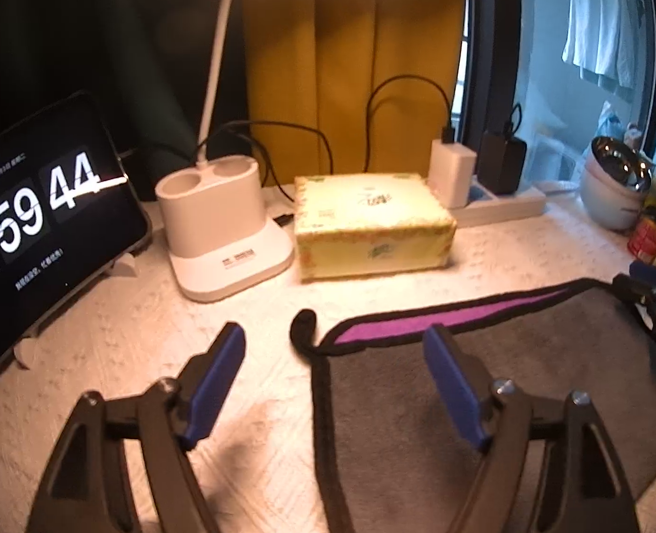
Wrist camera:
Pixel column 343, row 52 is at a depth of 22.3 centimeters.
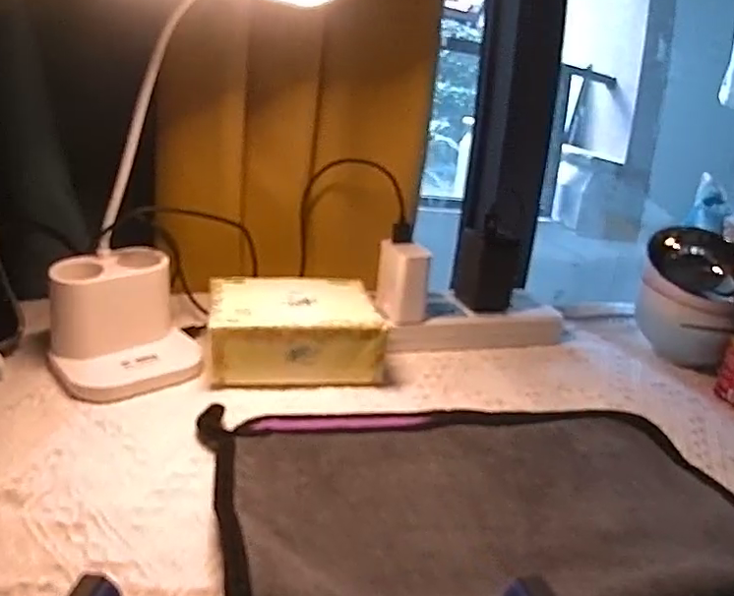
Pixel column 352, row 441 is at a depth of 34.5 centimeters.
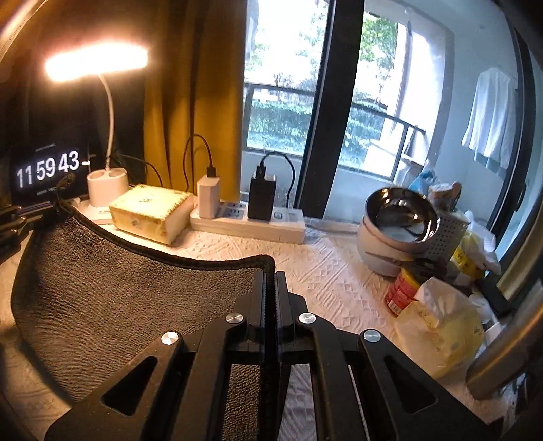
Pixel column 144, row 292 is at a depth of 15.9 centimeters.
